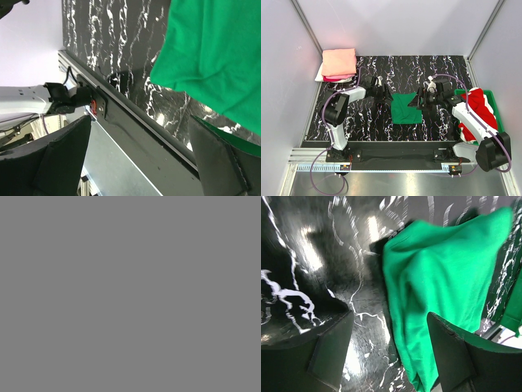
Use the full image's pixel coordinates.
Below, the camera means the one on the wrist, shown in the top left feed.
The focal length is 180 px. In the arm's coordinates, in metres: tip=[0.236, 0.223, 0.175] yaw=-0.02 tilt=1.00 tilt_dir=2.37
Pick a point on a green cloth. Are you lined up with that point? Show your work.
Green cloth: pixel (226, 43)
Where the gripper would land, going straight down: (219, 91)
Offset right in the picture ≈ 0.002 m
Offset up in the picture ≈ 0.062 m
Picture right, in the arm's axes = (cos(yaw), sin(yaw)) = (cos(-0.02), sin(-0.02)) = (1.000, -0.020)
Picture up, in the arm's axes = (-sin(yaw), cos(yaw)) = (0.020, 1.000)
Move = offset right * picture right + offset up * picture up = 0.002 * (1.000, -0.020) + 0.062 * (0.020, 1.000) = (0.003, 0.062) m
Goal = tip + move = (0.236, 0.223) + (0.003, 0.062) = (0.239, 0.285) m
Distance to move = sqrt(0.003^2 + 0.062^2) = 0.062 m
Lined up (within 0.02 m)? 0.062 >= 0.02, so no
